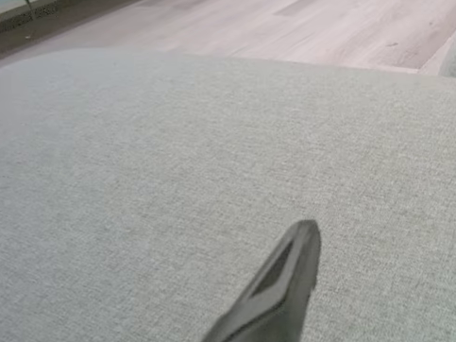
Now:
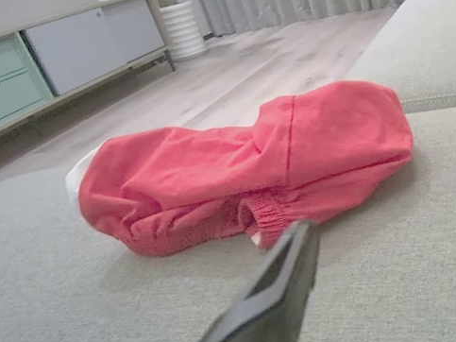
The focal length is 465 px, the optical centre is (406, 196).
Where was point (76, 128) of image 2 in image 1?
out of view
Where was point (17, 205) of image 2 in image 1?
[28, 106]
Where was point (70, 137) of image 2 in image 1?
out of view
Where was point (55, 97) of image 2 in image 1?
out of view
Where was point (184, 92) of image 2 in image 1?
out of view
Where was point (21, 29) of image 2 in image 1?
out of view
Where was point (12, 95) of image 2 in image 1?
out of view
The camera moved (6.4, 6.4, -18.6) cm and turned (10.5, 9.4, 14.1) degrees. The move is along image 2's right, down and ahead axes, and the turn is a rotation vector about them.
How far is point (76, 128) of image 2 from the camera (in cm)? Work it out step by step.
In image 1: out of view, so can't triangulate
Estimated depth ≈ 226.2 cm
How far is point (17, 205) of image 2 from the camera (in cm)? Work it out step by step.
In image 1: (28, 106)
Lens distortion: too large to triangulate
Estimated depth ≈ 50.0 cm
